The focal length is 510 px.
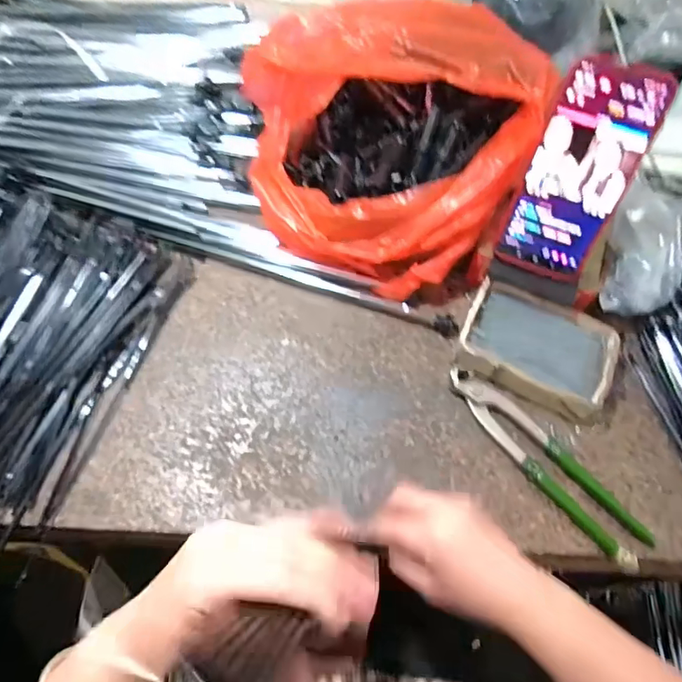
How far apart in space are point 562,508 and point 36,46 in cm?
72.7

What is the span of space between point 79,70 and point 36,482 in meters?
0.44

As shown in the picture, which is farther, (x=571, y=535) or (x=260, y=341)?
(x=260, y=341)

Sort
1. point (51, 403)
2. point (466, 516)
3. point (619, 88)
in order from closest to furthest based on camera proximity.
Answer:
point (466, 516) → point (619, 88) → point (51, 403)

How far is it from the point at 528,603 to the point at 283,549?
0.16m

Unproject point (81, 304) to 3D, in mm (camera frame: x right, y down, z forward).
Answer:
(-226, -32, 444)

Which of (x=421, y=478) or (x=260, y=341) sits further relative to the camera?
(x=260, y=341)

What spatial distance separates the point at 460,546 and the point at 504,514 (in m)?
0.10

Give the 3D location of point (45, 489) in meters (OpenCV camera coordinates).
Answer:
(-0.233, 0.117, 0.400)

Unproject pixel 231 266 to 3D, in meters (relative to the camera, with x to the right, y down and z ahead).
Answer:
(-0.110, -0.075, 0.509)

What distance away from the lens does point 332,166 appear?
0.50m

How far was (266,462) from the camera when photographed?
0.42 m

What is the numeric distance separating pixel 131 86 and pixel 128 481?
427mm

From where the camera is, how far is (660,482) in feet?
1.42

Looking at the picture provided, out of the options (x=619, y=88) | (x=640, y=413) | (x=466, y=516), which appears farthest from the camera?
(x=640, y=413)

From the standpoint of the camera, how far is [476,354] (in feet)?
1.46

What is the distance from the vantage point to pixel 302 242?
1.555 feet

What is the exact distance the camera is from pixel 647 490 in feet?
1.37

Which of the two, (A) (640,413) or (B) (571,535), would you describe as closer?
(B) (571,535)

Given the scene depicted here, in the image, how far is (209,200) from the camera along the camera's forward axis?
1.755ft

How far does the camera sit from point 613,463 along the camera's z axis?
433 millimetres

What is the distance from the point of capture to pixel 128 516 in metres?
0.40

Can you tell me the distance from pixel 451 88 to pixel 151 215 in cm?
31.8
